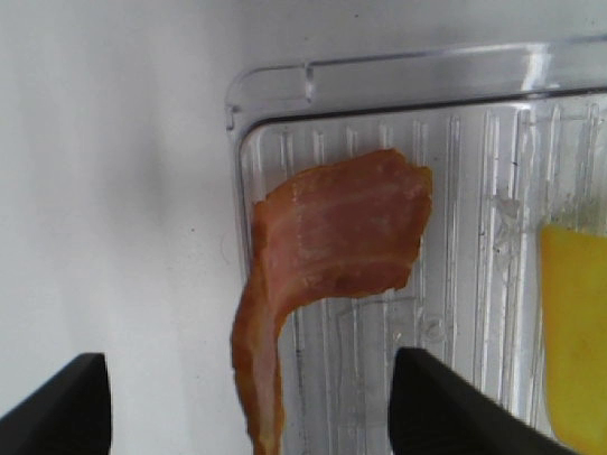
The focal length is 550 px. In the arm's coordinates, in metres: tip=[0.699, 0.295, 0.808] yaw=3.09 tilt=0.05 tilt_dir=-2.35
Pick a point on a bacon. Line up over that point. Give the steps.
Bacon: at (336, 232)
Going straight down, the gripper lands at: (248, 389)
Error right in the image ≈ 0.032 m
Error up in the image ≈ 0.013 m
Image right, in the arm's axes = (cos(yaw), sin(yaw)) = (cos(3.09), sin(3.09)) = (-0.999, 0.052)
Image up, in the arm's axes = (-sin(yaw), cos(yaw)) = (-0.052, -0.999)
Move = error right · image right + error up · image up = 0.032 · (-0.999, 0.052) + 0.013 · (-0.052, -0.999) = (-0.033, -0.011) m
New position = tip + move = (0.699, 0.295) + (-0.033, -0.011) = (0.666, 0.284) m
Distance to move = √((-0.033)² + (-0.011)²) = 0.035 m
Already lined up (within 0.02 m)? 0.035 ≥ 0.02, so no
